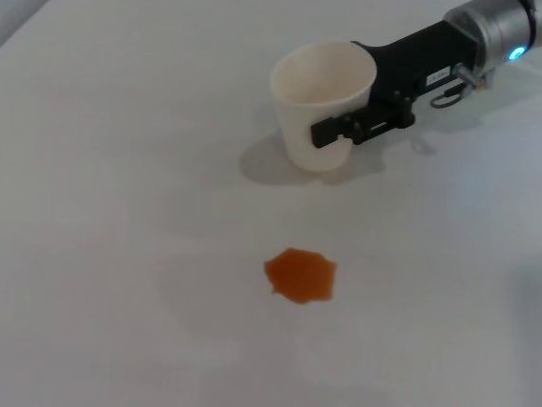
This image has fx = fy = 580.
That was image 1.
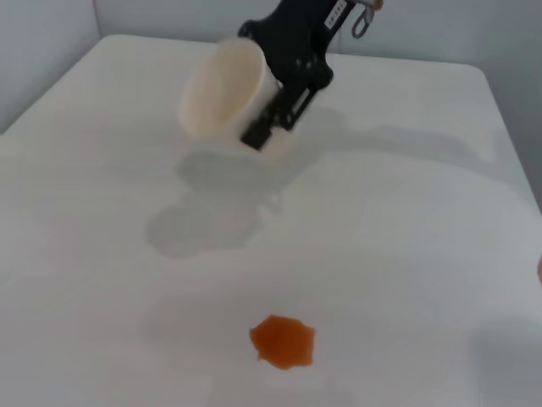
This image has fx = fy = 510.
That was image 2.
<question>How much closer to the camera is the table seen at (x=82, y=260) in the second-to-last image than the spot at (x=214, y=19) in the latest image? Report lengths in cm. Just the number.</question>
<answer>39</answer>
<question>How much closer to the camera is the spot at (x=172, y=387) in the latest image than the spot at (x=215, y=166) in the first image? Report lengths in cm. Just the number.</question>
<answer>12</answer>
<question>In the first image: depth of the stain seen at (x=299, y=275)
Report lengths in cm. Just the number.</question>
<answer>40</answer>
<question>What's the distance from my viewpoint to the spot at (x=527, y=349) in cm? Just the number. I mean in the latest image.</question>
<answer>39</answer>
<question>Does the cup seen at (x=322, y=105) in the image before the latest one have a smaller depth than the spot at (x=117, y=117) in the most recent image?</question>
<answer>yep</answer>
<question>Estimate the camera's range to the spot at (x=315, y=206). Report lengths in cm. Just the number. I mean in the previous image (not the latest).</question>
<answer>45</answer>
